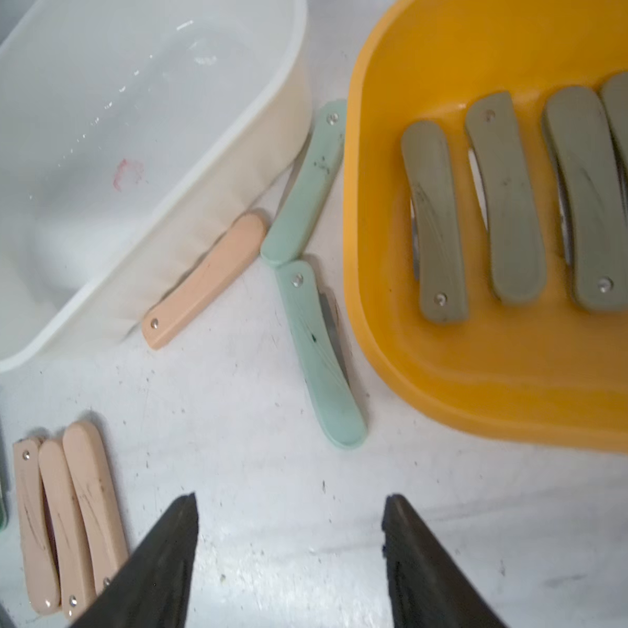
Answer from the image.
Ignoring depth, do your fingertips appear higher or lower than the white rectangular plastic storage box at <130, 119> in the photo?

Lower

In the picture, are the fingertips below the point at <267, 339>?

Yes

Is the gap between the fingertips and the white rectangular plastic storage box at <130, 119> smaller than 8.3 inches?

No

